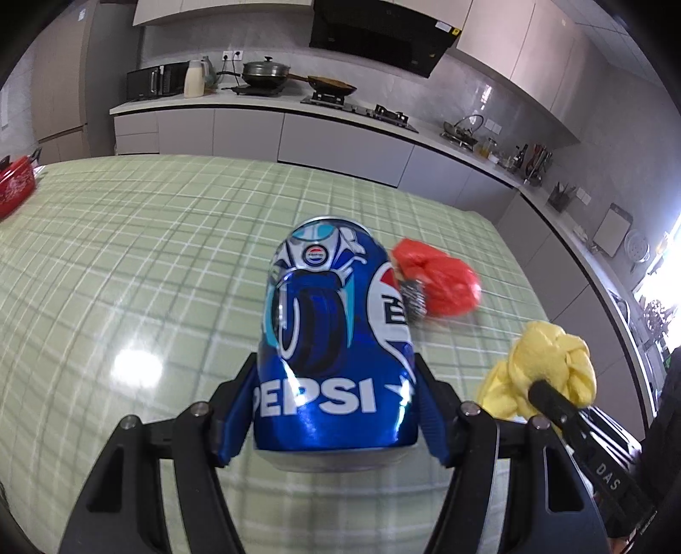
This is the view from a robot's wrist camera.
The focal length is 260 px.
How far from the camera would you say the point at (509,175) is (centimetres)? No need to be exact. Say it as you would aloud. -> one hundred forty-eight centimetres
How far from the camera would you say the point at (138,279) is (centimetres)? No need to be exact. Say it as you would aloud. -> twenty centimetres
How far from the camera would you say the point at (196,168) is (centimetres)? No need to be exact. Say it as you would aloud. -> thirty-six centimetres
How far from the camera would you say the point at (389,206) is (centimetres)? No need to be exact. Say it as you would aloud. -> forty centimetres
